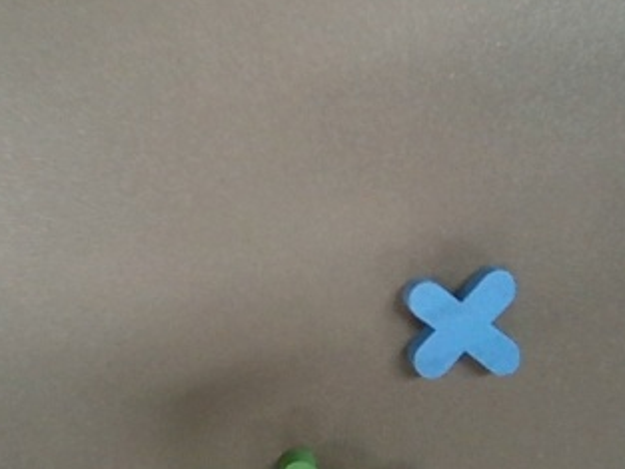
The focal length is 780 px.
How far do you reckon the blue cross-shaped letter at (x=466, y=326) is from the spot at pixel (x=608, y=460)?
51 mm

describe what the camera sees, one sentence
A blue X-shaped piece lies on a plain grey-brown surface, with a bit of something green poking in at the bottom edge.

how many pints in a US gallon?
8 pints

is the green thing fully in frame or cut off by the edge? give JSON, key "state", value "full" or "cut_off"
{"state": "cut_off"}

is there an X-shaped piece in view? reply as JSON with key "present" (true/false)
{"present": true}

